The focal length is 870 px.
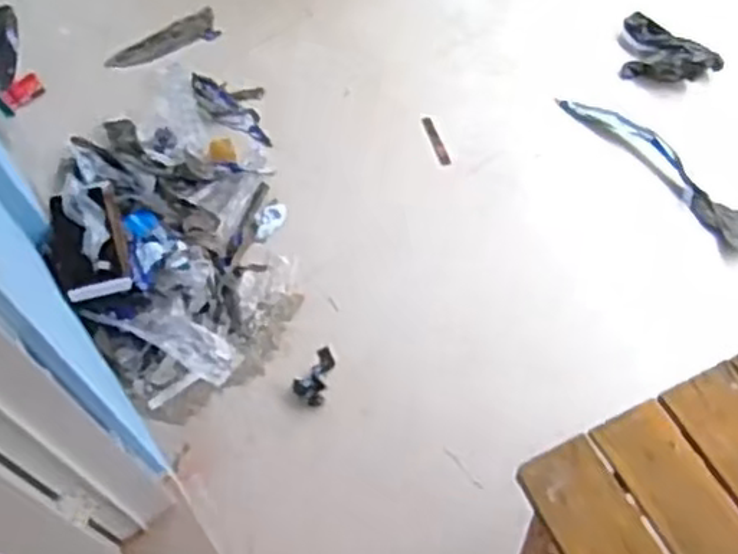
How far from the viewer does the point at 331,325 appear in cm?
161.6

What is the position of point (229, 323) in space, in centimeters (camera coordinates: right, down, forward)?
(-26.0, 8.2, 162.1)

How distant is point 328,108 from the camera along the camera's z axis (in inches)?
75.06

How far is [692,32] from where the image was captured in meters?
1.871

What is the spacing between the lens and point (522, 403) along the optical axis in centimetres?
148.0

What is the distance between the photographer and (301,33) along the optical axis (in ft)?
6.634

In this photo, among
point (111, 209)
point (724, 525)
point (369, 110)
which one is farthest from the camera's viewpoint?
point (369, 110)

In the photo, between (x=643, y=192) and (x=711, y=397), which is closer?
(x=711, y=397)

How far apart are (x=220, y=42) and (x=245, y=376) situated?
33.32 inches

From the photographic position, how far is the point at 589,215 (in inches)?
67.40

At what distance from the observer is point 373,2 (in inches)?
82.16

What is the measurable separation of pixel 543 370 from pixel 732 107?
2.420ft

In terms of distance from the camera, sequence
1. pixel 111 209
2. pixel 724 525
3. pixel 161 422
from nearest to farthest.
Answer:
pixel 724 525 → pixel 161 422 → pixel 111 209

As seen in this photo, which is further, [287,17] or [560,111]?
[287,17]

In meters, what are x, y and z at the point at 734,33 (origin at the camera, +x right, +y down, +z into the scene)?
(0.783, -0.525, 1.857)

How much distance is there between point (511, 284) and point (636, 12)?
75.5 cm

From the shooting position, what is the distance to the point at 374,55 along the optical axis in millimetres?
1986

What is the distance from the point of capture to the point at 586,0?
78.39 inches

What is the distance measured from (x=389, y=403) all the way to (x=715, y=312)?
1.934ft

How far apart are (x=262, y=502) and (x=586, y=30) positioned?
4.073ft

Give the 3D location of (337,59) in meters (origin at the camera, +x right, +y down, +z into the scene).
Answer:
(-0.073, -0.503, 1.983)

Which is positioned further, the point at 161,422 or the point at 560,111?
the point at 560,111

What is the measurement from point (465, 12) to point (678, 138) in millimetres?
587
